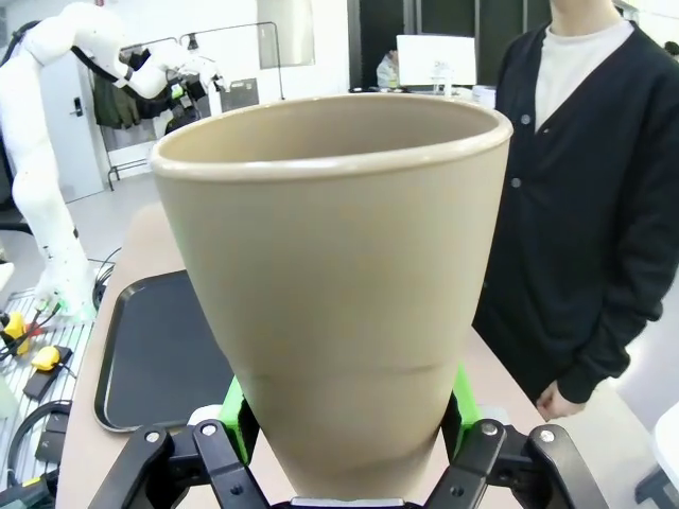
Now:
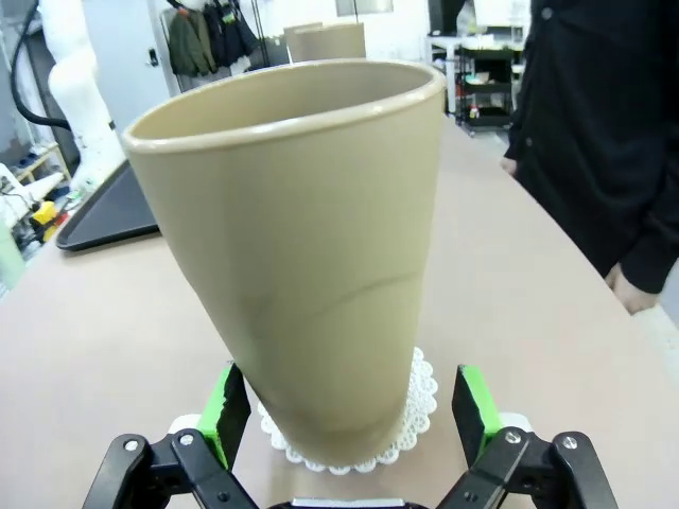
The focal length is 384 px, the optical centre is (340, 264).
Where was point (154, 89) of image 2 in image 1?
[80, 142]
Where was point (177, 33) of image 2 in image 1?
[103, 83]
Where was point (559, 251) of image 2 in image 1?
[526, 423]
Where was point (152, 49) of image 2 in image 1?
[77, 98]
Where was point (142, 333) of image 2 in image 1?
out of view
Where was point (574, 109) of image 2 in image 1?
[529, 270]
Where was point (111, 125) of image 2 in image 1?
[75, 233]
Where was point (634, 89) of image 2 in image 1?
[582, 261]
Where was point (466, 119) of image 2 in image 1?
hidden
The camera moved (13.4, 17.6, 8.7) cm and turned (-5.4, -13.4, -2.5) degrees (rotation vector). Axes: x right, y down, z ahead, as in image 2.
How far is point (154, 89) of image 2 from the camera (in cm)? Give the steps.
In image 1: (80, 142)
Lens distortion: too large to triangulate
Depth ≈ 355.5 cm
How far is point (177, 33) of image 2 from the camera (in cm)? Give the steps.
In image 1: (103, 83)
Lens distortion: too large to triangulate
Depth ≈ 315.3 cm
